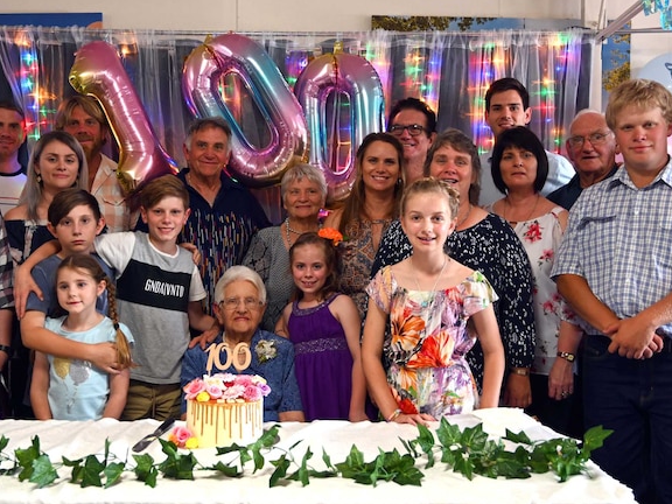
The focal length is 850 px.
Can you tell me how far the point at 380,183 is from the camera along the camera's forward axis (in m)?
3.35

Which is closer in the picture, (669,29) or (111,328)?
(111,328)

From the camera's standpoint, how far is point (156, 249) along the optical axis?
3216 mm

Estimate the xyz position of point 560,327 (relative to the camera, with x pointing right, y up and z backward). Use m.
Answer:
(0.84, -0.28, -3.22)

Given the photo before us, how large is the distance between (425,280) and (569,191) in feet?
4.28

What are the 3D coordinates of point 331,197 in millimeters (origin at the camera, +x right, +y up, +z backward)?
(-22, 279, -4367)

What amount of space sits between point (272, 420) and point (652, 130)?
1.63m

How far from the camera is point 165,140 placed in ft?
15.2

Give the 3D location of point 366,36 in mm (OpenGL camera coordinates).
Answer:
(173, 1215, -4797)

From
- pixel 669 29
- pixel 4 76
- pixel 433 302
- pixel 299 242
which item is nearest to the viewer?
pixel 433 302

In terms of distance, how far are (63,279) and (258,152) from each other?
1.69m

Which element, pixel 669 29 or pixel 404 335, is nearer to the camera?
pixel 404 335

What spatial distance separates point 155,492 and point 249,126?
3.20 meters

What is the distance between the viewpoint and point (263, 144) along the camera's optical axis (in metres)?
4.78

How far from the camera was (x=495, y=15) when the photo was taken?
5.21 m

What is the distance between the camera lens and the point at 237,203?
12.5 ft

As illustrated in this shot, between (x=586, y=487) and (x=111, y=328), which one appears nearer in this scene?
(x=586, y=487)

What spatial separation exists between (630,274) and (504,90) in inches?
59.2

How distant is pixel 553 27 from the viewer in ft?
17.0

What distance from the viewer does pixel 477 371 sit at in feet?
9.72

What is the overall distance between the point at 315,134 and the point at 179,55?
94cm

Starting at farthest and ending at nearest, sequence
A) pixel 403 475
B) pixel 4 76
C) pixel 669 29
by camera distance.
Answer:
1. pixel 4 76
2. pixel 669 29
3. pixel 403 475

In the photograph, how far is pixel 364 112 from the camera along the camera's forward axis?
14.4ft
